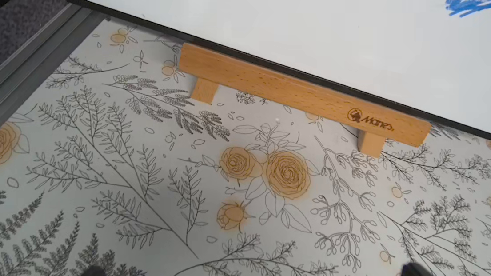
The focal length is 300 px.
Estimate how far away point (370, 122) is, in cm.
22.5
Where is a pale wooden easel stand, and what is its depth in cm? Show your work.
Location: (383, 124)
Opposite edges: (178, 67), (420, 145)
Apparent span = sqrt((420 - 178)^2 + (145 - 67)^2) = 254 px
Real span ≈ 19.1 cm
Depth = focal length * real span / apparent span = 300 * 19.1 / 254 = 22.6 cm
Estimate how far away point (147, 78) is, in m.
0.266
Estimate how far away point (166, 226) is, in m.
0.202
